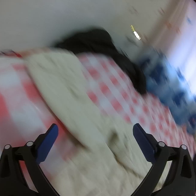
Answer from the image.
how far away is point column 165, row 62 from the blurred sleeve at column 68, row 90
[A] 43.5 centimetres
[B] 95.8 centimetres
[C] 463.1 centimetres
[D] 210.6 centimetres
[B] 95.8 centimetres
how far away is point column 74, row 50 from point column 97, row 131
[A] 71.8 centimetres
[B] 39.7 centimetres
[B] 39.7 centimetres
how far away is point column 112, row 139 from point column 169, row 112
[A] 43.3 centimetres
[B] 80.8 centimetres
[B] 80.8 centimetres
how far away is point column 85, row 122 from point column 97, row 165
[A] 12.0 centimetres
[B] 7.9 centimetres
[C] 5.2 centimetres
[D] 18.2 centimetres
[A] 12.0 centimetres
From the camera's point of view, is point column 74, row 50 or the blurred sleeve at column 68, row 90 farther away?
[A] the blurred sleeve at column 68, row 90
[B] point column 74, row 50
[B] point column 74, row 50
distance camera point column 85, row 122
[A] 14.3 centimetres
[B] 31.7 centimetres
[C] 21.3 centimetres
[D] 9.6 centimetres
[C] 21.3 centimetres
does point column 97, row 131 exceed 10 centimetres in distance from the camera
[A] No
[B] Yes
[B] Yes
